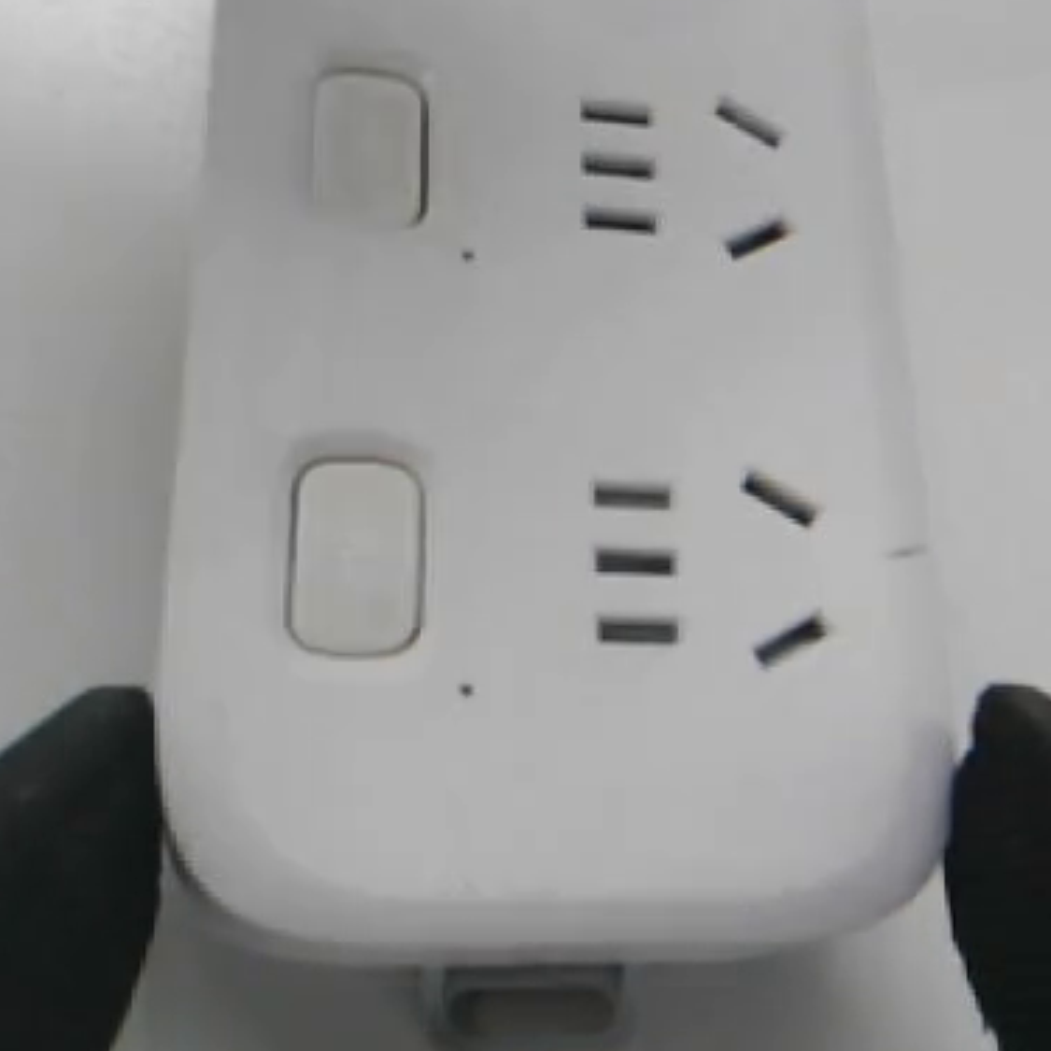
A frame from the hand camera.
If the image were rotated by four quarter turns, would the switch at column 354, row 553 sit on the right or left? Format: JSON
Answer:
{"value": "left"}
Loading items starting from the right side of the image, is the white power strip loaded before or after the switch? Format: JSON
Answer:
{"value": "before"}
